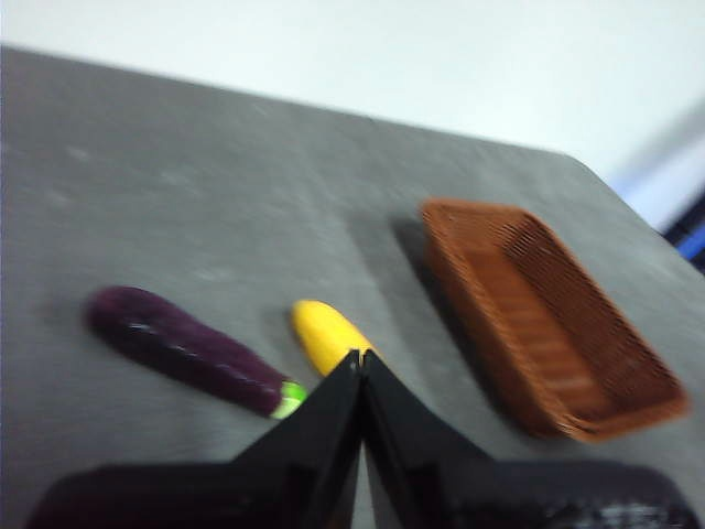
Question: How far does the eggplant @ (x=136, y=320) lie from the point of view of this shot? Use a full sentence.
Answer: The camera sees the eggplant @ (x=136, y=320) at a depth of 32.9 centimeters.

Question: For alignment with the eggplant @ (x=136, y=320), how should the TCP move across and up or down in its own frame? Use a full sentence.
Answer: In the gripper's own frame, pointing the fingers straight at the eggplant @ (x=136, y=320) calls for a shift of 14.7 centimeters to the left and 7.7 centimeters down.

